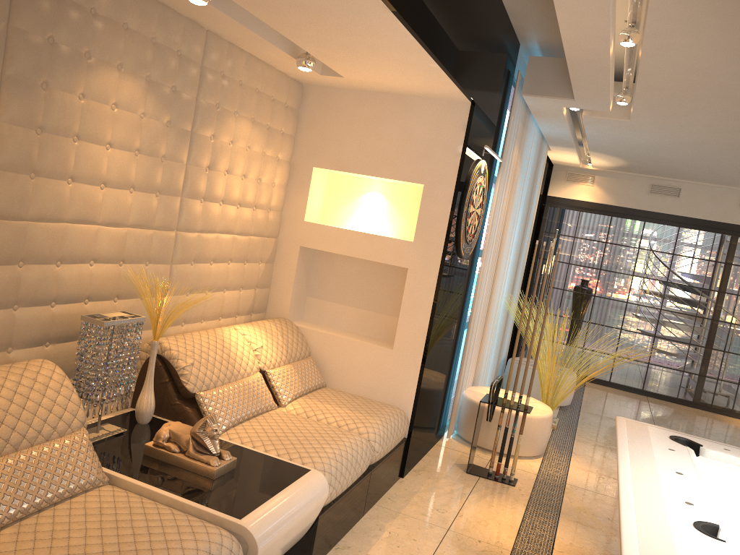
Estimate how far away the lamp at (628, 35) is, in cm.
330.3
